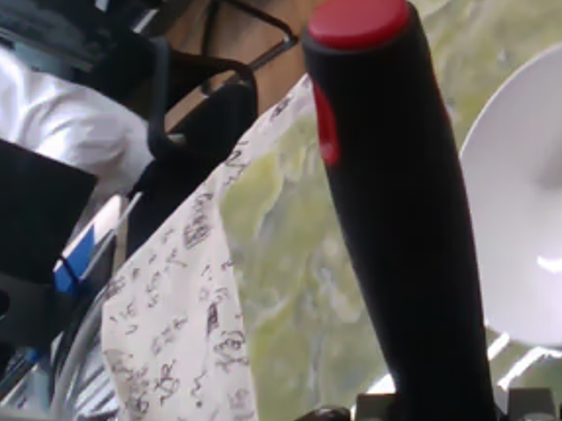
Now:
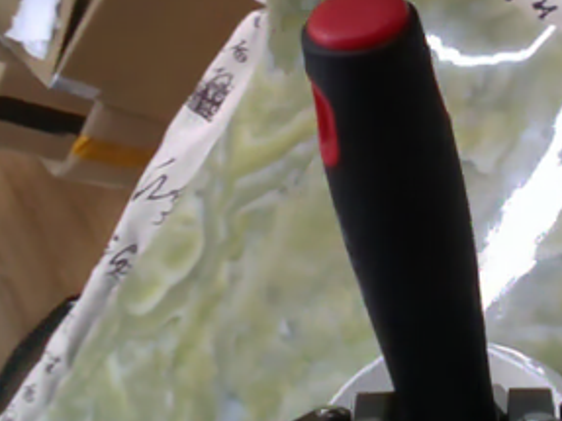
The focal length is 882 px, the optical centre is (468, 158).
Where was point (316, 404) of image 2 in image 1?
[509, 116]
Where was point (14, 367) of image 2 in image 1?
hidden
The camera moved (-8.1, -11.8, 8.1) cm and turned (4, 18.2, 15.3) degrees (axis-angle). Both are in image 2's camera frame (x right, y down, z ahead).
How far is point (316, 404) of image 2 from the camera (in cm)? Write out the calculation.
Match in image 1: (509, 116)
Lens distortion: small
Without the rotation = (509, 116) rotated by (-4, -18.2, -15.3) degrees = (221, 206)
Disparity in y = 206 - 404 = -198 px
Pixels from centre = 206 - 158 = 48 px
Depth = (focal length * move down - pixels from centre * move ahead) / disparity = (882 * (-11.8) - 48 * 8.1) / (-198) = (-10407.6 - 388.8) / (-198) = -10796.4 / (-198) = 54.5 cm
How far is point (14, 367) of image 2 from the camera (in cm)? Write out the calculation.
Match in image 1: hidden, so can't triangulate
Depth: about 204.7 cm
